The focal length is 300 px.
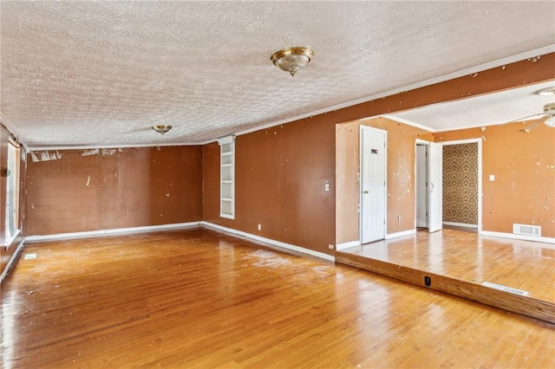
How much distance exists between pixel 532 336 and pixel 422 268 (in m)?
1.29

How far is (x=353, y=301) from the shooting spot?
3055mm

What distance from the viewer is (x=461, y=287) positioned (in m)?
3.16

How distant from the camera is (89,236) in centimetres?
671

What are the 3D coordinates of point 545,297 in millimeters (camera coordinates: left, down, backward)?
(-2485, 1051, -2744)

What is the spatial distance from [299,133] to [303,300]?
301 cm

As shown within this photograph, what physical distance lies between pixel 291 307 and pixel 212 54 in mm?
2412

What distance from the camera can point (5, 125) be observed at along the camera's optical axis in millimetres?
4012

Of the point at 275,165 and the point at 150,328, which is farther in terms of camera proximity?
the point at 275,165

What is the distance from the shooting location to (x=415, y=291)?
334 cm

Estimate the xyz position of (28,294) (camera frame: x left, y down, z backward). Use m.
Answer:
(2.78, 1.22, -3.29)

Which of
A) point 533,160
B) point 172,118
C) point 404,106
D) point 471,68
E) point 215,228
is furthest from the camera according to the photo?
point 215,228

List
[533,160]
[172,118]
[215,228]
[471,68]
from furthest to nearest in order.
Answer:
[215,228]
[533,160]
[172,118]
[471,68]

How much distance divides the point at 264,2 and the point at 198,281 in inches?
127

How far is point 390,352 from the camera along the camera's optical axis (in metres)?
2.14

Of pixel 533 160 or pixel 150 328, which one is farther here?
pixel 533 160

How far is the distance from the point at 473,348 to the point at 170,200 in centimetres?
734

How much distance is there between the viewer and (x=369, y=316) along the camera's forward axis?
2.72 meters

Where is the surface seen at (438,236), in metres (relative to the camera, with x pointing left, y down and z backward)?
(-3.25, 1.04, -5.97)

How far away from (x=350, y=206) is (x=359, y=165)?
2.39 ft

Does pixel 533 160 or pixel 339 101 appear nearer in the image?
pixel 339 101

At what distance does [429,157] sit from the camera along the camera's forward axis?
663cm

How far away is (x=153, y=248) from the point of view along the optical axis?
5.63 m
